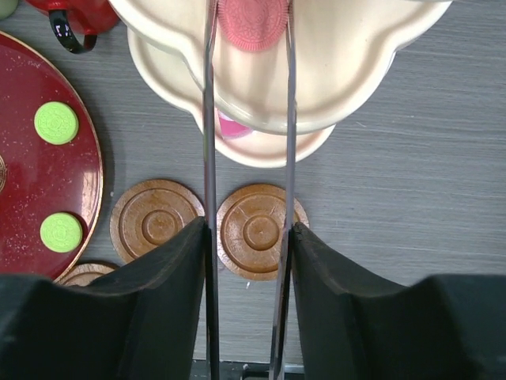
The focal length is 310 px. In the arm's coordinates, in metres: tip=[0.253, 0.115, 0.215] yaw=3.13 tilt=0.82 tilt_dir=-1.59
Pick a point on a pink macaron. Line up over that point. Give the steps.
Pink macaron: pixel (253, 24)
Spot straight below the gripper: (250, 196)
Gap right in the image ≈ 0.002 m
Gap up in the image ≈ 0.123 m
Image right, in the arm's axes = (cos(yaw), sin(yaw)) = (cos(3.13), sin(3.13)) = (-1.000, 0.012)
Image up, in the arm's axes = (-sin(yaw), cos(yaw)) = (-0.012, -1.000)
Move = gap right × image right + gap up × image up = 0.002 × (-1.000, 0.012) + 0.123 × (-0.012, -1.000) = (-0.003, -0.123) m
New position = tip + move = (0.253, 0.115) + (-0.003, -0.123) = (0.250, -0.008) m
Distance to move = √((-0.003)² + (-0.123)²) = 0.123 m
Lined up to begin with (within 0.02 m)? 0.123 ≥ 0.02, so no
